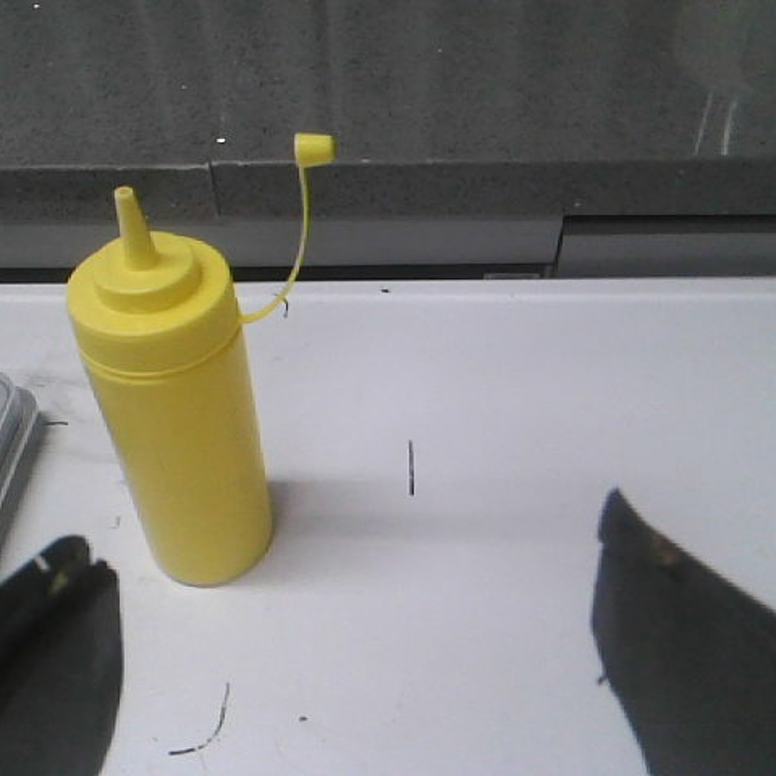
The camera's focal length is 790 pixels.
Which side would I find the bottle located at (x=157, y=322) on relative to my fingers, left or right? In the photo, the bottle located at (x=157, y=322) is found to the left of the gripper.
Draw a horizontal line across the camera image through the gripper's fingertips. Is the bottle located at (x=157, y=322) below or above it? The bottle located at (x=157, y=322) appears above the gripper's fingertips in the camera image.
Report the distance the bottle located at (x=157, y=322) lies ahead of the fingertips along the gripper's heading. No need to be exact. The fingertips would draw even with the bottle located at (x=157, y=322) after a forward move of 17 cm.
